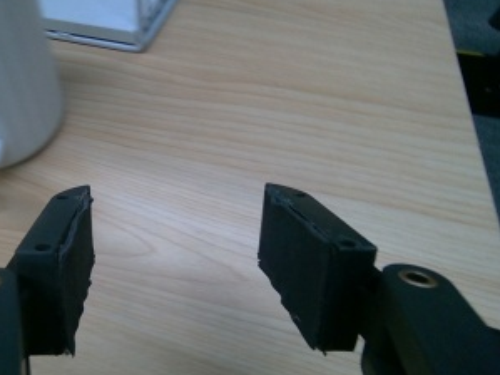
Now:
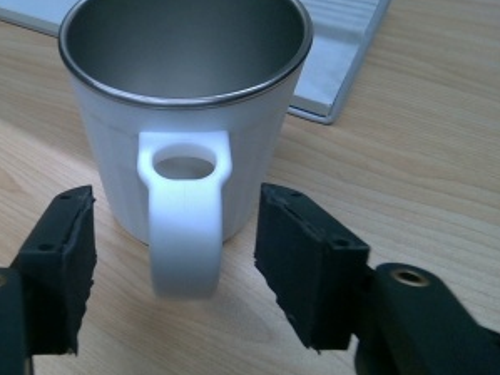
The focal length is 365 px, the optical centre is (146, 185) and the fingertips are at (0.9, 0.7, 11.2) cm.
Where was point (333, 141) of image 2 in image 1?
[144, 65]
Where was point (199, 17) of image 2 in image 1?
out of view
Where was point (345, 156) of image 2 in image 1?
[152, 75]
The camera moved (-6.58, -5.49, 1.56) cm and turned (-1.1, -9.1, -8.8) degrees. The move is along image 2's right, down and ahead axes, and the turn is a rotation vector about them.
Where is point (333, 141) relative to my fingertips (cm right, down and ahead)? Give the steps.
In image 1: (144, 65)
Lens distortion: small
Corrected for the turn = (144, 65) rotated by (1.1, 9.1, 8.8) degrees = (222, 61)
Disparity in x = 222 - 333 = -111 px
Pixels from centre = 222 - 146 = 76 px
Depth = (focal length · move right - pixels from centre · move ahead) / disparity = (365 · (-6.58) - 76 · 1.56) / (-111) = (-2401.7 - 118.56) / (-111) = -2520.26 / (-111) = 22.7 cm
Right of the camera = (x - centre x) · depth / focal length = (333 - 146) · 22.7 / 365 = 11.6 cm
Down from the camera = (y - centre y) · depth / focal length = (141 - 185) · 22.7 / 365 = -2.7 cm
Offset = (right, down, depth) - fingertips = (11.6, -2.7, 22.7) - (0.9, 0.7, 11.2) = (10.7, -3.4, 11.5) cm
Would closing now pinch that exact spot? no
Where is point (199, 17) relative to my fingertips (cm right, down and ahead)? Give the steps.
In image 1: out of view, so can't triangulate
Depth by eye ≈ 14.2 cm
Right of the camera = (x - centre x) · depth / focal length = (199 - 146) · 14.2 / 365 = 2.1 cm
Down from the camera = (y - centre y) · depth / focal length = (17 - 185) · 14.2 / 365 = -6.5 cm
Offset = (right, down, depth) - fingertips = (2.1, -6.5, 14.2) - (0.9, 0.7, 11.2) = (1.2, -7.2, 3.0) cm
Would closing now pinch that exact spot? no
